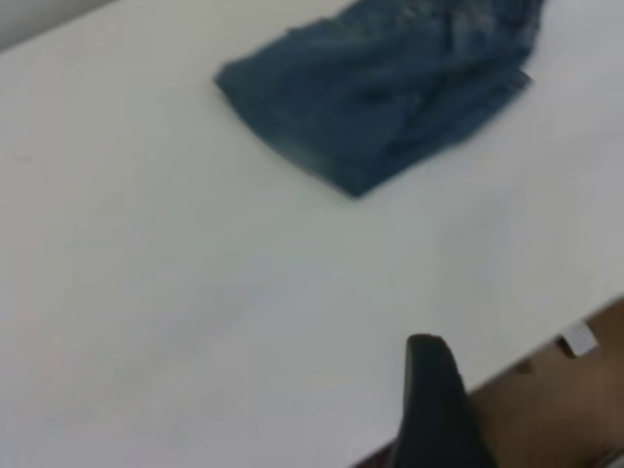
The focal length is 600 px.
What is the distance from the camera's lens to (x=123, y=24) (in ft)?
2.214

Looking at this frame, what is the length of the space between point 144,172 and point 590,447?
1.068 m

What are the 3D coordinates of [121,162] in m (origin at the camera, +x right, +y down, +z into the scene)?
(-0.192, -0.077, 0.585)

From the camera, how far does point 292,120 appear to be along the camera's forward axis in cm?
56.8

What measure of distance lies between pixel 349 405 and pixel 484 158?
0.274 meters

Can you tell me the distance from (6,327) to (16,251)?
0.072m

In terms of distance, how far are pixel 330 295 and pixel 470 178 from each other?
18.1cm

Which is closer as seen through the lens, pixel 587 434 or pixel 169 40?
pixel 169 40

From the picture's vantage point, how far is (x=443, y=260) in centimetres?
53.5

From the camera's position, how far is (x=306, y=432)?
46.6 centimetres

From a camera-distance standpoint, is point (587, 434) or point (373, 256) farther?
point (587, 434)

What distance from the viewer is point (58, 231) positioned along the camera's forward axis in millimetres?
548

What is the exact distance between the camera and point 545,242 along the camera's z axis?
0.541 meters

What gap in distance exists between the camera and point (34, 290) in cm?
52.0

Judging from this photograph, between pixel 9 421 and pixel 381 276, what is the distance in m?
0.322

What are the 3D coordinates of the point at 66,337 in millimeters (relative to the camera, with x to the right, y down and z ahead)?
(-210, 81, 502)

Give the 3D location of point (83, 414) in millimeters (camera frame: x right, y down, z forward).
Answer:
(-184, 136, 473)

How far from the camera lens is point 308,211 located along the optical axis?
56.3cm

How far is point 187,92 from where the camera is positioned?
0.623 meters

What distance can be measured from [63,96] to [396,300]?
0.404 meters
